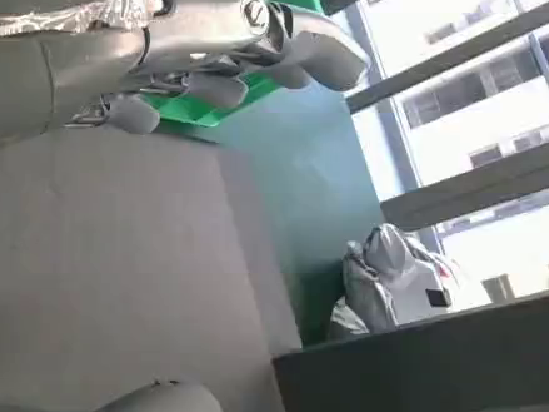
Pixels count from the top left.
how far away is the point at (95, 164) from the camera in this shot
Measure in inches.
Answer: 10.3 inches.
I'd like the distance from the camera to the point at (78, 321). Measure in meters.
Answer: 0.219 meters.
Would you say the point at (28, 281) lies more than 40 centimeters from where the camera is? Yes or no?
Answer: No.
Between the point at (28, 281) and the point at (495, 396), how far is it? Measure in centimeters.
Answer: 22.8 centimeters.
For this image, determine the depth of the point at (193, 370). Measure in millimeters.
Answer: 274 millimeters.
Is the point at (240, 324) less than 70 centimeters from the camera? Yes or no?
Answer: Yes.
